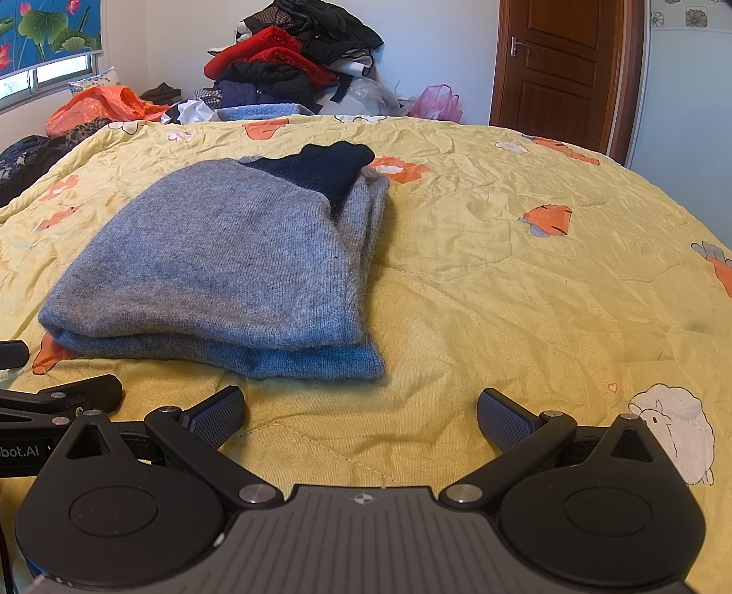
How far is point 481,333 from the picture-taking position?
0.179 m

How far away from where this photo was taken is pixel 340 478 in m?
0.115

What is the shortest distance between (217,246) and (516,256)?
0.204 meters

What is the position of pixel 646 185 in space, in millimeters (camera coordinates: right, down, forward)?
(521, -212, 477)

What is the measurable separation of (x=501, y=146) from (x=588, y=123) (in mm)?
2049

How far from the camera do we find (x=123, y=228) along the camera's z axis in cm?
19.5

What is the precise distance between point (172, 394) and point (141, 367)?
0.097ft

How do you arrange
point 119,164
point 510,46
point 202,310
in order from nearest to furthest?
point 202,310
point 119,164
point 510,46

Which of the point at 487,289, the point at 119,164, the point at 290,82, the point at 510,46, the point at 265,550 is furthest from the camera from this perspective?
the point at 510,46

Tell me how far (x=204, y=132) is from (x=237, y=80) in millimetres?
1203

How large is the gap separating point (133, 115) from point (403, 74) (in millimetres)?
1771

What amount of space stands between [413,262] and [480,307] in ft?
0.186

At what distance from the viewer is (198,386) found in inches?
5.79

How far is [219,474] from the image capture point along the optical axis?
59mm

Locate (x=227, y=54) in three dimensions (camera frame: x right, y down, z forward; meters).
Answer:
(-0.718, -1.280, 1.415)

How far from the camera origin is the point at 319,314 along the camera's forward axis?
0.140 meters

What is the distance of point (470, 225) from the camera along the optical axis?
277 millimetres

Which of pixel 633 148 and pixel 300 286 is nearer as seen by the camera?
pixel 300 286

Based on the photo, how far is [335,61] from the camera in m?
1.570

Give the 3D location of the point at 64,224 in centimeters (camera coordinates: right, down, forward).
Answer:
(-35.6, -9.0, 29.5)

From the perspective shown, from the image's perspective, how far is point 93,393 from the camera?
0.105 m

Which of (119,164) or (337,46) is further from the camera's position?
(337,46)

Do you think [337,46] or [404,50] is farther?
[404,50]
